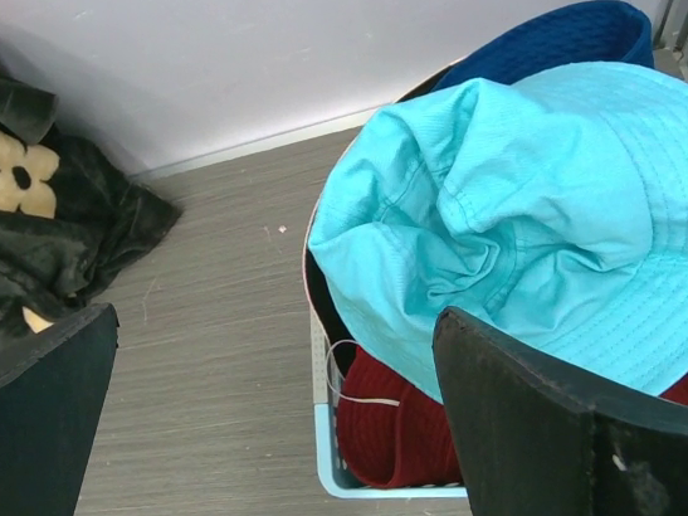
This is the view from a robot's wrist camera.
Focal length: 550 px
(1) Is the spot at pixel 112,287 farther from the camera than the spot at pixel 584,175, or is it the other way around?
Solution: spot at pixel 112,287
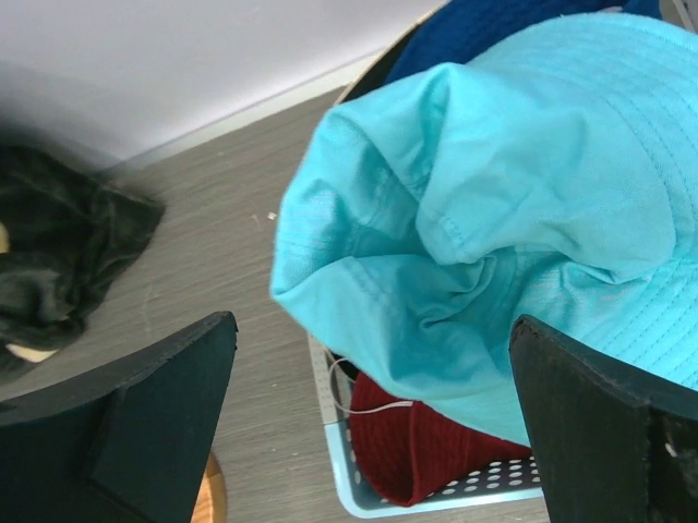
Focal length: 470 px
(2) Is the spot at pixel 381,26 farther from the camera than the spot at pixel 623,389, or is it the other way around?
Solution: spot at pixel 381,26
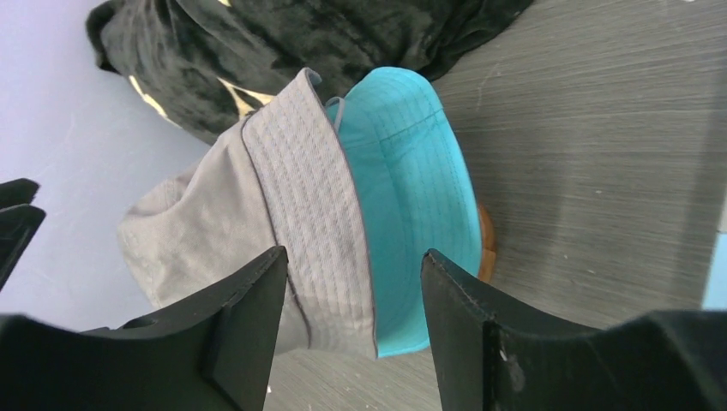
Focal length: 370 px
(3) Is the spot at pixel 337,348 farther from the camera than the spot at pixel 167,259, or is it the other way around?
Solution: spot at pixel 337,348
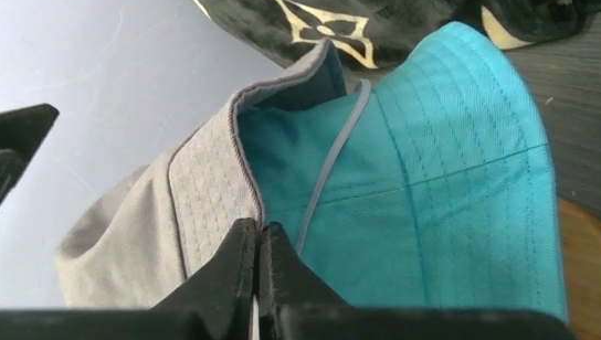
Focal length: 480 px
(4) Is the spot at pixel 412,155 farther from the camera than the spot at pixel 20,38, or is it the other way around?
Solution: spot at pixel 20,38
